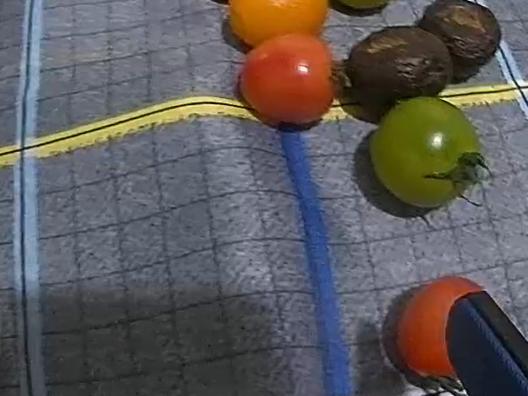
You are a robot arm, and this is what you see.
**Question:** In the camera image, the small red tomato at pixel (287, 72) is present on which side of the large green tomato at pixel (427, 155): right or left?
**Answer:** left

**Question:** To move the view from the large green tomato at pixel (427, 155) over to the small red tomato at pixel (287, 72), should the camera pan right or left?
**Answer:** left

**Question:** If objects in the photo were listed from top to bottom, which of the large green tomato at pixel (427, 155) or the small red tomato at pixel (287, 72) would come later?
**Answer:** the large green tomato

